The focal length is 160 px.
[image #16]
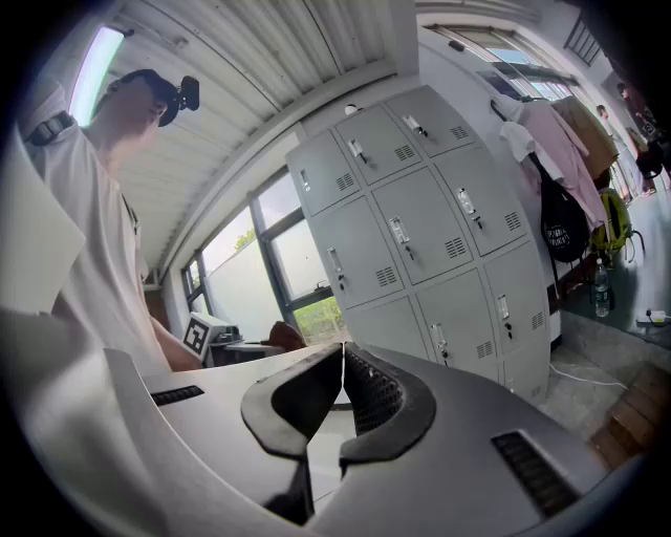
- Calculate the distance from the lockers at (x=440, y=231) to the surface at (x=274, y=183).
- 75.6 inches
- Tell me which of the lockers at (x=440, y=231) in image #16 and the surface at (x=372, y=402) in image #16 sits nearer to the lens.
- The surface at (x=372, y=402) in image #16
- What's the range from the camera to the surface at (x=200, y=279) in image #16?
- 92.3 inches
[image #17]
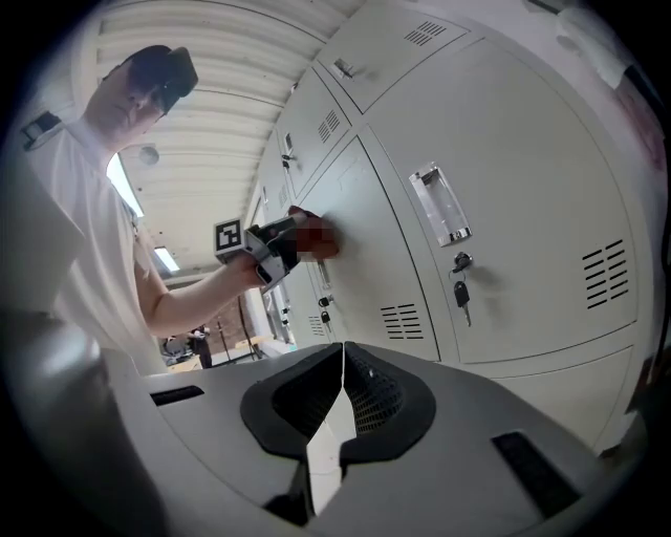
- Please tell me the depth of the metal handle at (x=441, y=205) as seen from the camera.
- 6.6 inches
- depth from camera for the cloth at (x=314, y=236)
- 12.8 inches
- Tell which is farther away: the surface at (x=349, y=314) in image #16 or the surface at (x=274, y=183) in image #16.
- The surface at (x=274, y=183) in image #16
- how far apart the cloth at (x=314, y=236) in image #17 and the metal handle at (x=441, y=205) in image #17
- 9.4 inches
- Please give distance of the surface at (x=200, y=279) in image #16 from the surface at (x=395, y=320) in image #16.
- 128.1 inches
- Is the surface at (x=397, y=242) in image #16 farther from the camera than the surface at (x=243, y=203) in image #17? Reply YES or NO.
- NO
